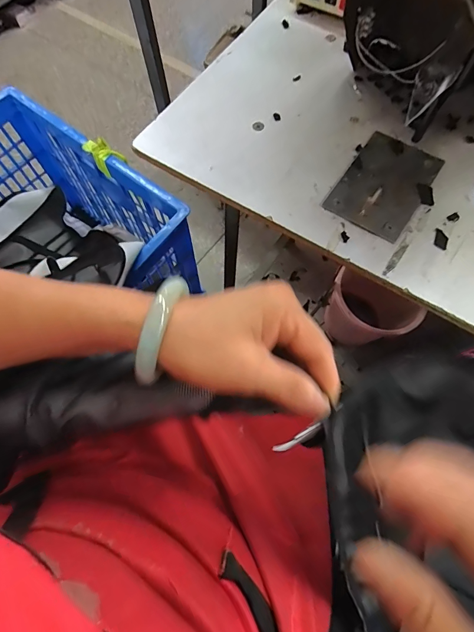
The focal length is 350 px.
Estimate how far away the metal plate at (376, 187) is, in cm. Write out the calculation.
Edges: (351, 163), (432, 205)
True span ≈ 11.0 cm
Apparent span = √((432 − 351)² + (205 − 163)²) = 91 px
Distance from the camera = focal length × true span / apparent span = 350 × 11.0 / 91 = 42.3 cm
